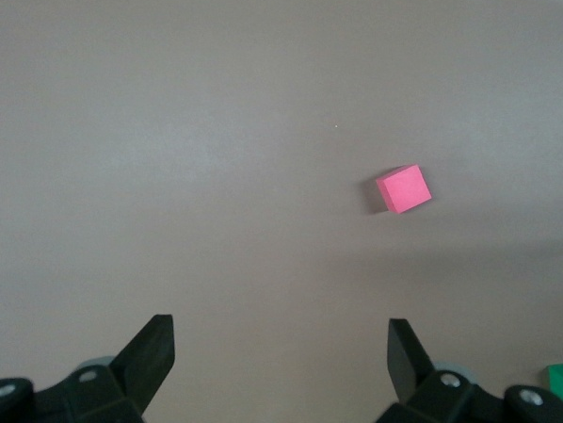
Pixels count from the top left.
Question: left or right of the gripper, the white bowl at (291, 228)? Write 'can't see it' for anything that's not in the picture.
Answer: can't see it

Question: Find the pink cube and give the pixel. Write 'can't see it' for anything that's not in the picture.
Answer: (404, 188)

